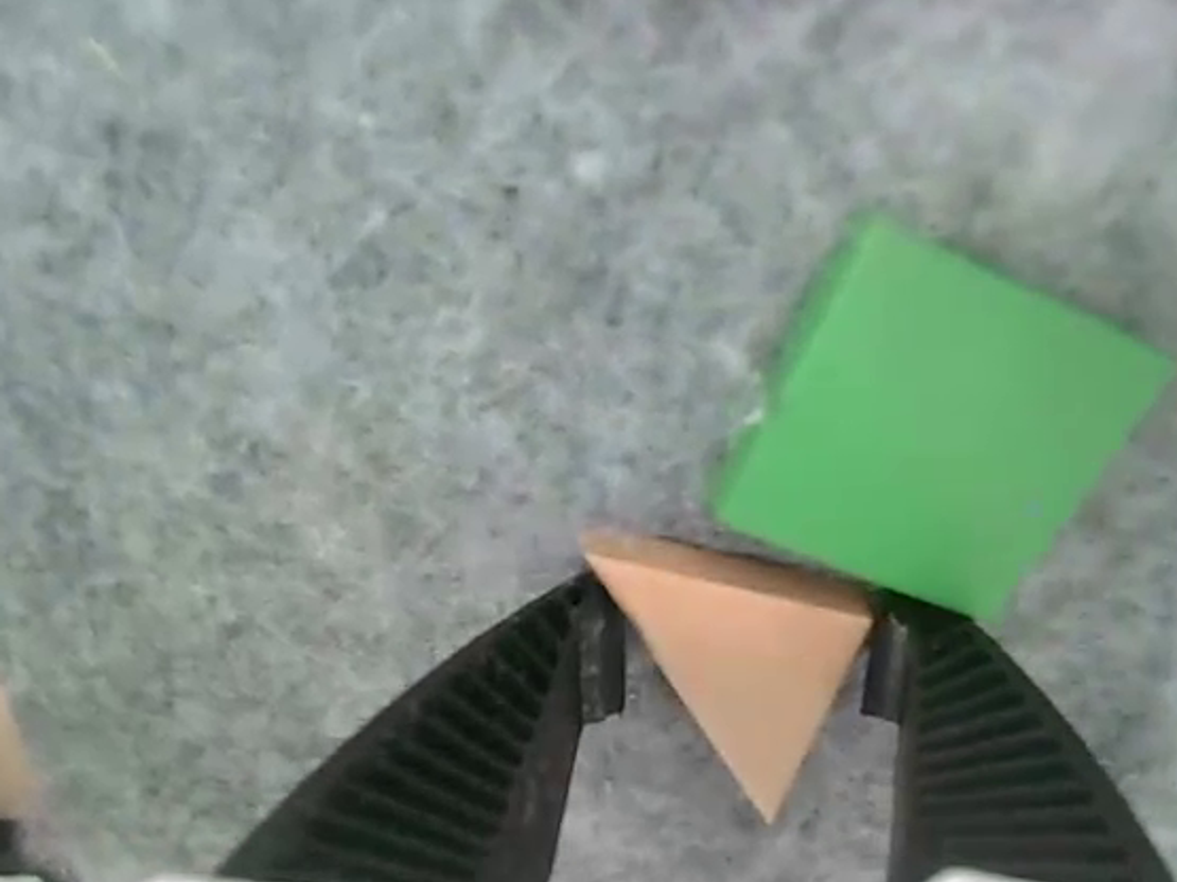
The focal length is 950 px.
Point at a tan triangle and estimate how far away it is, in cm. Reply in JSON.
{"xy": [743, 649], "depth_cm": 11.3}
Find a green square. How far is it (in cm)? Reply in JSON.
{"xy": [932, 437], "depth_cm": 9.7}
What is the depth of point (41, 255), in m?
0.100
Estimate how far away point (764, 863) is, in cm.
13.8
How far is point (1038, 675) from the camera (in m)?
0.123
